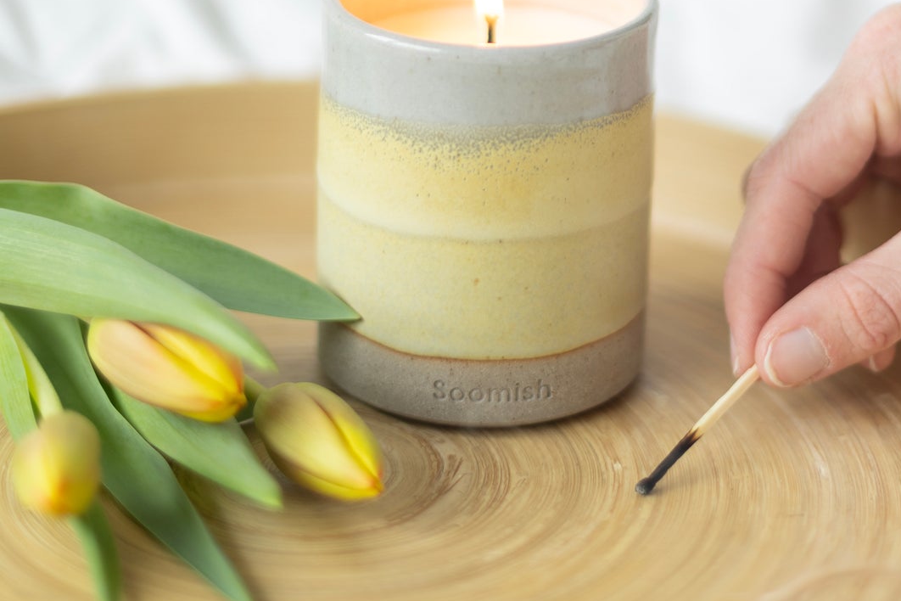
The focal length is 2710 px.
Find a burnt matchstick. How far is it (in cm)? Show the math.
Location: (697, 431)
Edges: (638, 492), (756, 367)
Apparent span = √((756 - 638)² + (492 - 367)²) = 172 px
True span ≈ 3.7 cm
Distance from the camera = focal length · true span / apparent span = 2710 · 3.7 / 172 = 58.3 cm
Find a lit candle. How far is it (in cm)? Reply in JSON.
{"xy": [486, 183], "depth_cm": 58.0}
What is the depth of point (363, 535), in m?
0.558
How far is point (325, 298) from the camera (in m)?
0.588
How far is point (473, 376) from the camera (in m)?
0.594
